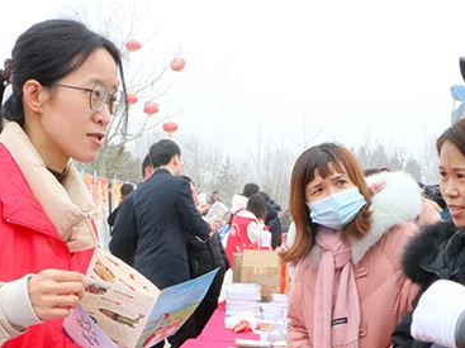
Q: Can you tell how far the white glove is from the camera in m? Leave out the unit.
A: 1.3
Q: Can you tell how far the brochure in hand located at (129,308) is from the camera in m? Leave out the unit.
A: 1.5
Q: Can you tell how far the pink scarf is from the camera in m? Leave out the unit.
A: 2.5
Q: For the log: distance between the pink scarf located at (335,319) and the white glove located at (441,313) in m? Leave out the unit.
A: 1.1
